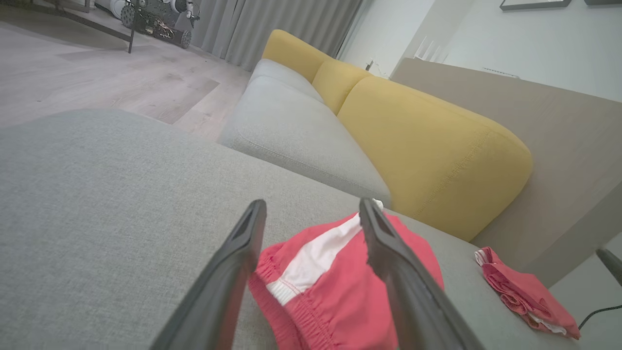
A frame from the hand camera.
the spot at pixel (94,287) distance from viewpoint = 16.5 centimetres
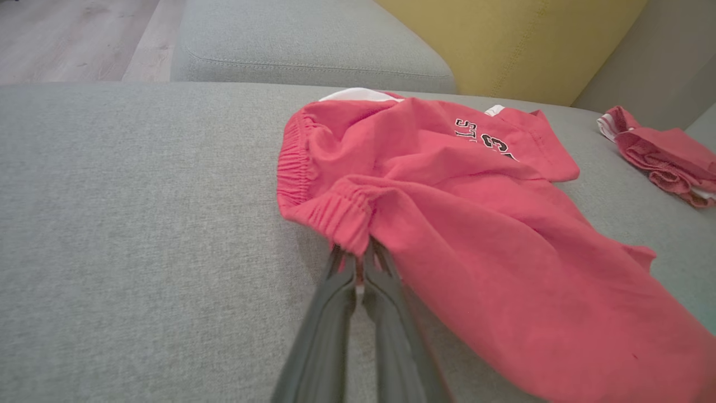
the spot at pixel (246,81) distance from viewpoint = 43.3 centimetres
